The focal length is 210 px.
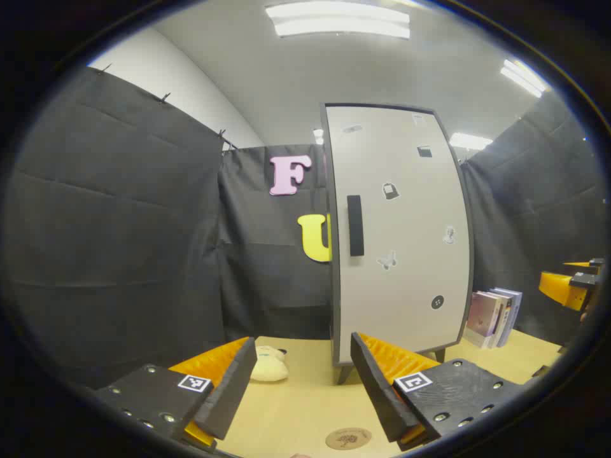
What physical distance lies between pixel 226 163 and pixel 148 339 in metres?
1.336

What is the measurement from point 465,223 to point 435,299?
0.231m

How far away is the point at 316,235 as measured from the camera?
127.7cm

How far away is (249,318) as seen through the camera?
1.116m

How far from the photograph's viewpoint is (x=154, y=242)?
73.5cm

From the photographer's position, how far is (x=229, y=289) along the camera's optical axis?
3.734 feet

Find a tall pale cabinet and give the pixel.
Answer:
(402,235)

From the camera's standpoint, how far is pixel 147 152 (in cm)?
67.9

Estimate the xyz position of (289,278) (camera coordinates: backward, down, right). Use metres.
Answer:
(-1.174, 0.333, -0.092)

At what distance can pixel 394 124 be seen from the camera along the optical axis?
0.476 meters

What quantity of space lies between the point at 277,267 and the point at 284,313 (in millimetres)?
328

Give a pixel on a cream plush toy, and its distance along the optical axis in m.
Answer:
(268, 367), 0.509 m

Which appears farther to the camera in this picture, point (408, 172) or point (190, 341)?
point (190, 341)

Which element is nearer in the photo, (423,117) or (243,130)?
(423,117)

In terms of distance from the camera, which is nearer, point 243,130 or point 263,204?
point 263,204

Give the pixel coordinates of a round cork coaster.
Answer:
(348, 438)

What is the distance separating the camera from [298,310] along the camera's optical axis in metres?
1.128

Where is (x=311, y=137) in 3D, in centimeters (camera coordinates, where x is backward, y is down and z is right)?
(-335.5, -189.6, 12.0)

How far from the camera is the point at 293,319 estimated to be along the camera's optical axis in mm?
1118

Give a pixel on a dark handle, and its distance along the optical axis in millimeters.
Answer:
[355, 226], 422 millimeters

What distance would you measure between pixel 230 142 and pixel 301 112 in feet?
5.499
